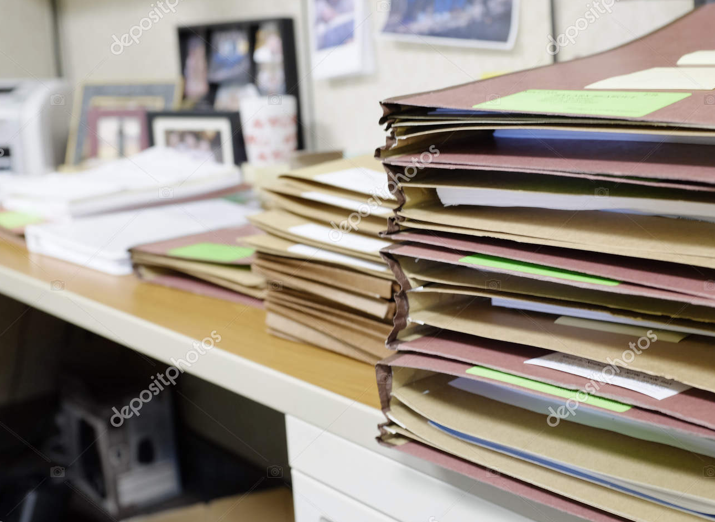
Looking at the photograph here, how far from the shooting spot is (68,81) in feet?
7.01

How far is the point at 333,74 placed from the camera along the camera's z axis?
1.40 metres

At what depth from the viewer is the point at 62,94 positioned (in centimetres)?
183

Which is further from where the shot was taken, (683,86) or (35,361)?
(35,361)

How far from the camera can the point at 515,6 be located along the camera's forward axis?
111cm

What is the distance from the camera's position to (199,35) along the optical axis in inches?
64.9

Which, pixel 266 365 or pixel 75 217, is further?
pixel 75 217

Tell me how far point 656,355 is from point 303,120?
1.17m

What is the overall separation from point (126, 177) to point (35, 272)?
0.35 m

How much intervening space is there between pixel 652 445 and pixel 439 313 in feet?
0.49

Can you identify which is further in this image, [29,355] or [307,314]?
[29,355]

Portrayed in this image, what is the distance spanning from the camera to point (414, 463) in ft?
1.85

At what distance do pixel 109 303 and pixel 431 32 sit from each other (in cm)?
65

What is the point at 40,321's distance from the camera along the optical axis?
7.17 feet

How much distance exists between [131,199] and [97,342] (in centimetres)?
103

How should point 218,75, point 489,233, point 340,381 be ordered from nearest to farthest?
point 489,233 < point 340,381 < point 218,75

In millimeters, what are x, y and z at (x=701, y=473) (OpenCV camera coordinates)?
(183, 113, 428)

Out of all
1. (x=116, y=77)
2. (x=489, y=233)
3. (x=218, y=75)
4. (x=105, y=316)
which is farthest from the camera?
(x=116, y=77)

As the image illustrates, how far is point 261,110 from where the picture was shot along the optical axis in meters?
1.39

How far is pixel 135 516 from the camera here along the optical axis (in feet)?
5.20

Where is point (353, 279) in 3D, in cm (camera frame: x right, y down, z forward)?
(0, 2, 67)

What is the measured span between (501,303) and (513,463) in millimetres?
105

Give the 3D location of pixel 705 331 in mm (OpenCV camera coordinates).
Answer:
(184, 37, 426)
